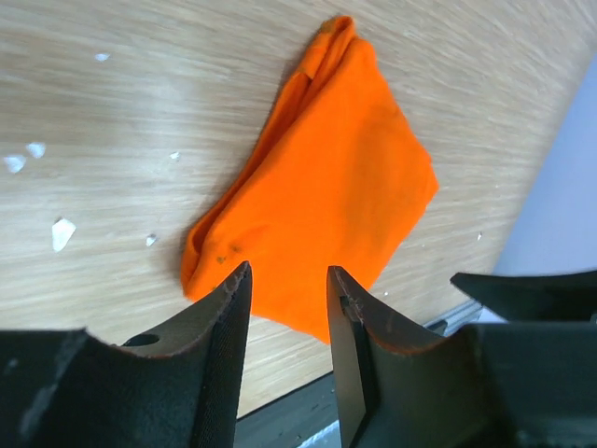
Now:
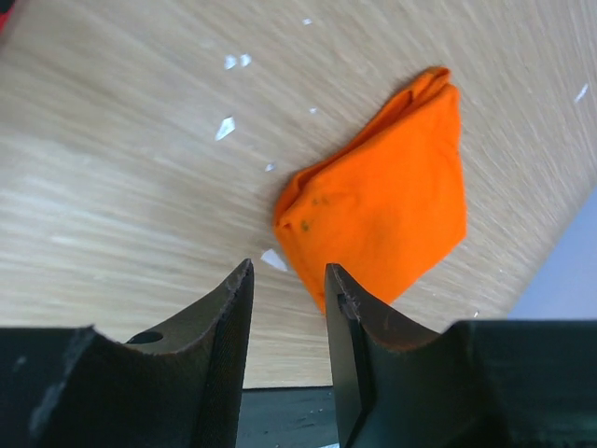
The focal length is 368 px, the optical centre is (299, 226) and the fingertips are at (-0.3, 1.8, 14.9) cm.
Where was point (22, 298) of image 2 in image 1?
out of view
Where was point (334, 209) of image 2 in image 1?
[252, 252]
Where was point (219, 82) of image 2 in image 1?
[17, 191]
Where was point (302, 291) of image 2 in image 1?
[260, 321]
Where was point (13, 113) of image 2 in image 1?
out of view
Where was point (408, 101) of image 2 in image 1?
[306, 83]
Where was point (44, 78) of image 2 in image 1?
out of view
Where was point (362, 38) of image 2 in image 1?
[201, 36]
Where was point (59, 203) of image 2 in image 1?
out of view
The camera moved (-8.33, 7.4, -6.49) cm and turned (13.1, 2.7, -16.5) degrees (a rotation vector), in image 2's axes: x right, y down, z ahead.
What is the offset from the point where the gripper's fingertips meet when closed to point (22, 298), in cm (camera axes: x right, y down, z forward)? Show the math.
Same point in image 1: out of view, so can't triangulate
Depth by eye ≈ 21.8 cm
Right of the camera ≈ -16.7 cm
Down from the camera ≈ 4.3 cm
Offset = (right, down, depth) - fingertips = (-16.7, 4.3, 21.8) - (-0.3, 1.8, 14.9) = (-16.4, 2.5, 6.9) cm
If I closed now, would that point be between the fingertips? no
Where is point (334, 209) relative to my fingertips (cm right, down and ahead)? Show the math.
Same point in image 1: (252, 252)
Lens distortion: small
Without the rotation = (252, 252) rotated by (-13.1, -2.7, 16.5) degrees = (214, 321)
Shift in x = 214 - 334 = -120 px
Pixels from centre = 214 - 299 = -85 px
Depth = (focal length × move right - pixels from centre × move ahead) / shift = (368 × (-8.33) - (-85) × (-6.49)) / (-120) = (-3065.44 - 551.65) / (-120) = -3617.09 / (-120) = 30.1 cm
Right of the camera = (x - centre x) × depth / focal length = (334 - 299) × 30.1 / 368 = 2.9 cm
Down from the camera = (y - centre y) × depth / focal length = (209 - 226) × 30.1 / 368 = -1.4 cm
Offset = (right, down, depth) - fingertips = (2.9, -1.4, 30.1) - (-0.3, 1.8, 14.9) = (3.2, -3.2, 15.2) cm
If I closed now, would that point be between the fingertips? no
